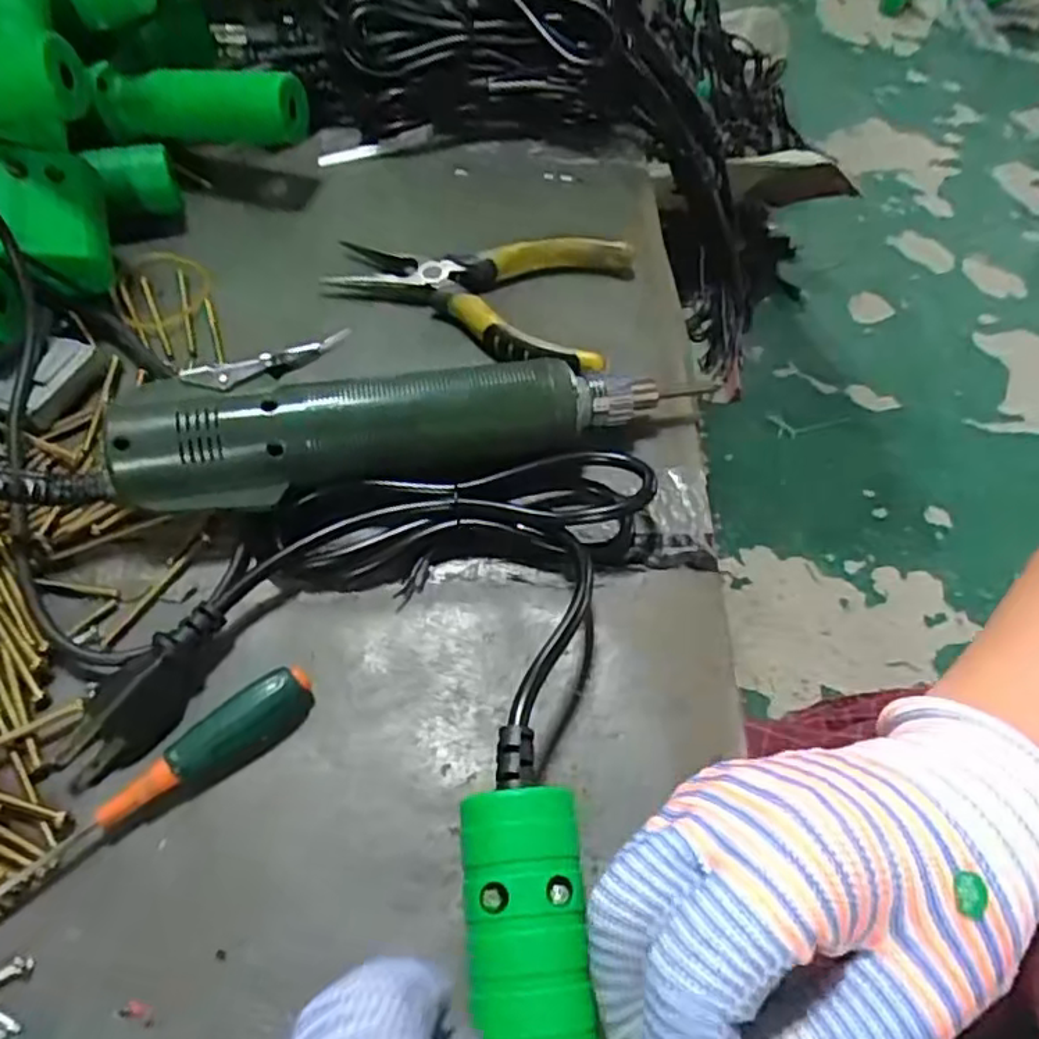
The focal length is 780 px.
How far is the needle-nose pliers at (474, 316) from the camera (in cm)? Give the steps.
Edges: (341, 243), (632, 277)
Actual size parallel to the image plane ≈ 14.7 cm
Size in the image = √((632 - 341)² + (277 - 243)²) = 293 px
Depth = focal length × actual size / size in the image = 780 × 14.7 / 293 = 39.1 cm
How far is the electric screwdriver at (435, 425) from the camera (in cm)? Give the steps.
Edges: (106, 433), (693, 393)
Actual size parallel to the image plane ≈ 24.7 cm
Size in the image = √((693 - 106)² + (433 - 393)²) = 588 px
Depth = focal length × actual size / size in the image = 780 × 24.7 / 588 = 32.8 cm
